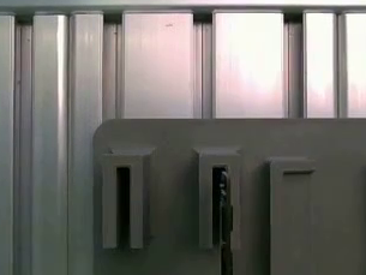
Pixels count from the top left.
What is the true 3D distance from the spot at pixel (x=172, y=231) to the spot at pixel (x=106, y=97) (cm)? Tell me briefly.
6.4 cm

Say how far the spot at pixel (x=281, y=106) is from the block @ (x=205, y=201). In cm, please. Tell me briefly.
approx 5.4 cm

Depth estimate for the block @ (x=205, y=201), please. In cm, please. Tell me briefly.
Estimated at 18.3 cm.

The spot at pixel (x=97, y=76) to the spot at pixel (x=23, y=50), how far (cm)? Tell me briefly.
~3.5 cm

